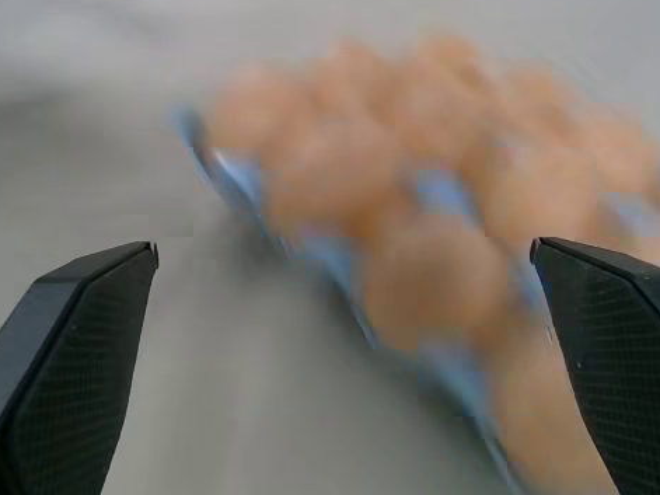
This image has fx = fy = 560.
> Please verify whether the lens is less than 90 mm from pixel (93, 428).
yes
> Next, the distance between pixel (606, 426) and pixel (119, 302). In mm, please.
My estimate is 73 mm.
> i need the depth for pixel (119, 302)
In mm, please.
Maybe 84 mm.
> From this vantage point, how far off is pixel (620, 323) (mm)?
Around 77 mm.
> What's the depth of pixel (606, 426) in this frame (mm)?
I'd say 81 mm.
